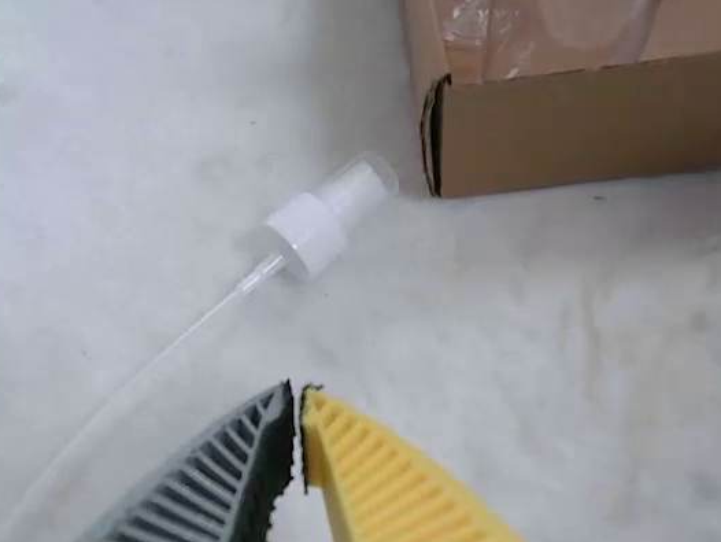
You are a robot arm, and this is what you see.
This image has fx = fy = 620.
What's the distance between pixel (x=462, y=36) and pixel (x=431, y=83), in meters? 0.079 meters.
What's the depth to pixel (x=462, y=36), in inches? 9.2 inches.
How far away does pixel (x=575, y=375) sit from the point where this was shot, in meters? 0.175 meters.
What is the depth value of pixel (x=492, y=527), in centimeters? 9.2 centimeters.
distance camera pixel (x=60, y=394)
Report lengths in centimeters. 18.2 centimeters.
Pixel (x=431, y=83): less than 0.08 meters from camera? No.
